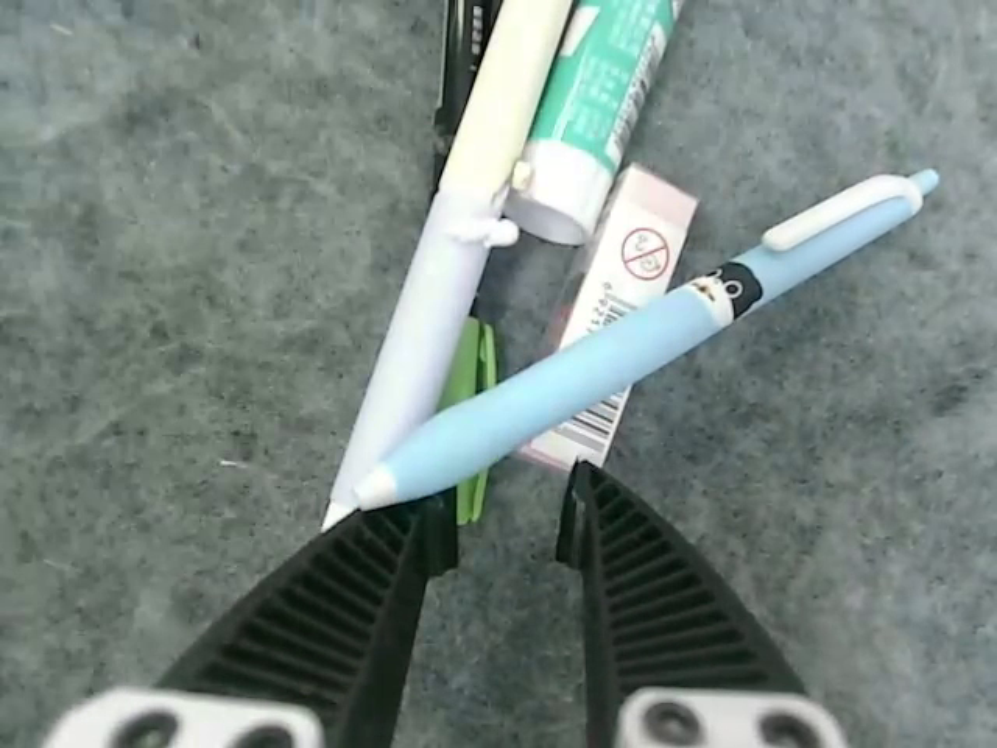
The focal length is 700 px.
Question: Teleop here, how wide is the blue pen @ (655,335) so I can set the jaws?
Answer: 11 mm

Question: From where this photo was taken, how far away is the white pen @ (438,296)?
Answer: 117 mm

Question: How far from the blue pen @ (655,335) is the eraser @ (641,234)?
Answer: 21 mm

